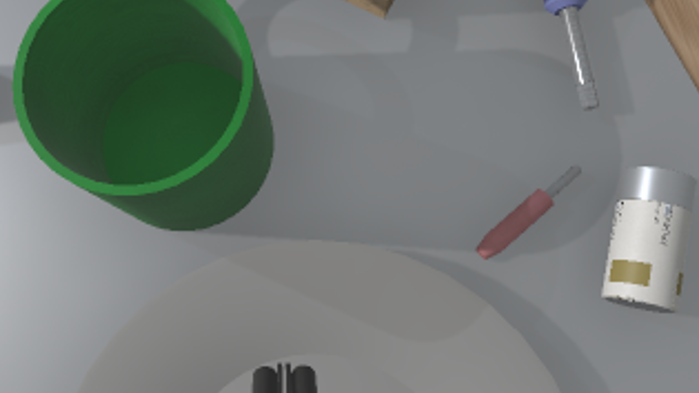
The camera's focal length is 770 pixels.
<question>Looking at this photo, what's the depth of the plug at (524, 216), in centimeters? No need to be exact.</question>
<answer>Approx. 30 centimeters</answer>
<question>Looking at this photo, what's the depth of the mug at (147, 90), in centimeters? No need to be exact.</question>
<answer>Approx. 31 centimeters</answer>
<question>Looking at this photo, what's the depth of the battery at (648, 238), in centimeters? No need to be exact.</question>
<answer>Approx. 29 centimeters</answer>
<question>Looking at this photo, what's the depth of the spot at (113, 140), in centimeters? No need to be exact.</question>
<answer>Approx. 31 centimeters</answer>
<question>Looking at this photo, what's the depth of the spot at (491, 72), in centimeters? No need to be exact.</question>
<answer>Approx. 32 centimeters</answer>
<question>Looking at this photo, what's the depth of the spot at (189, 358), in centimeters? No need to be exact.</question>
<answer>Approx. 29 centimeters</answer>
